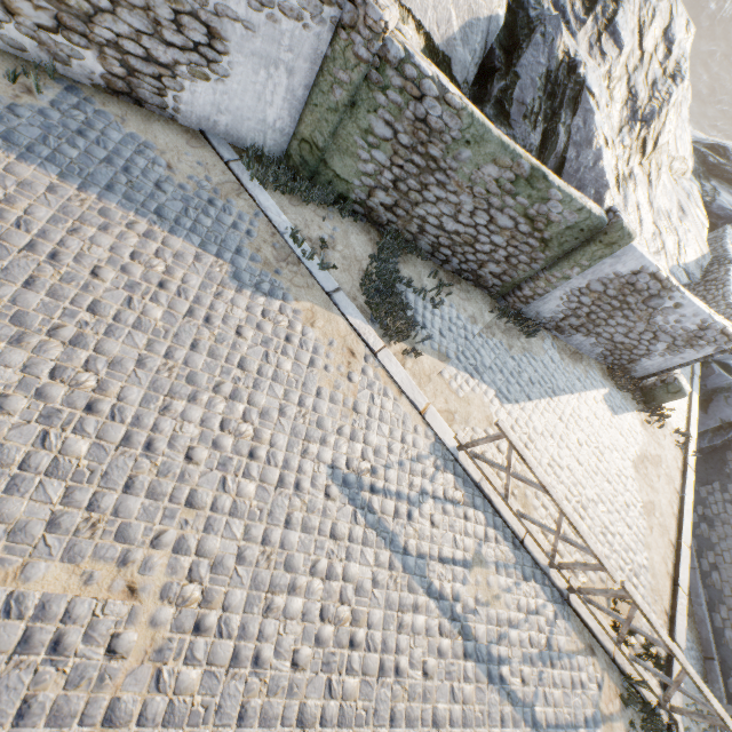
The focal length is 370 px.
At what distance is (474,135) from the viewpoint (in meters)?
6.61

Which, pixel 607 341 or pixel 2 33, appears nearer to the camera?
pixel 2 33

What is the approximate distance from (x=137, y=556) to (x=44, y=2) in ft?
24.8

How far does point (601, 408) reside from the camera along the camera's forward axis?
10633 millimetres

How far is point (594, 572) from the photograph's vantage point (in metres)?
7.79

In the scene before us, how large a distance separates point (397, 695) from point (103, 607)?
383 centimetres

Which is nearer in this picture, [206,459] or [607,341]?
[206,459]

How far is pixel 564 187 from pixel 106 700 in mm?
10092

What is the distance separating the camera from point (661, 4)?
12367mm

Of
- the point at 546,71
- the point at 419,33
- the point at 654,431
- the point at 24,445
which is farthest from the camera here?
the point at 654,431

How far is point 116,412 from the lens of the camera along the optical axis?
4500mm

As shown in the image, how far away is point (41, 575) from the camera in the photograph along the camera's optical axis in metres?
3.65

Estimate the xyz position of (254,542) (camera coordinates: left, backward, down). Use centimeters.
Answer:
(144, -472, 228)

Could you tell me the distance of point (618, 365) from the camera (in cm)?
1174

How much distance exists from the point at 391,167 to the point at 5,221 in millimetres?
6140

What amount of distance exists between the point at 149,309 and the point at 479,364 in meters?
6.68

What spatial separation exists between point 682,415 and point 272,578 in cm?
1564

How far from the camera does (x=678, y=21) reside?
13477mm

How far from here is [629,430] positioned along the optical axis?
36.1ft

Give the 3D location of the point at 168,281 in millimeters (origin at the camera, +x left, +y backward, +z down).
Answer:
(2956, -5484, -1260)

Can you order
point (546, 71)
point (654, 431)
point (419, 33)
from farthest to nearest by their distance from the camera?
point (654, 431) → point (546, 71) → point (419, 33)

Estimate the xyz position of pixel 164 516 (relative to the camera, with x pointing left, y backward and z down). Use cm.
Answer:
(240, -434, 179)
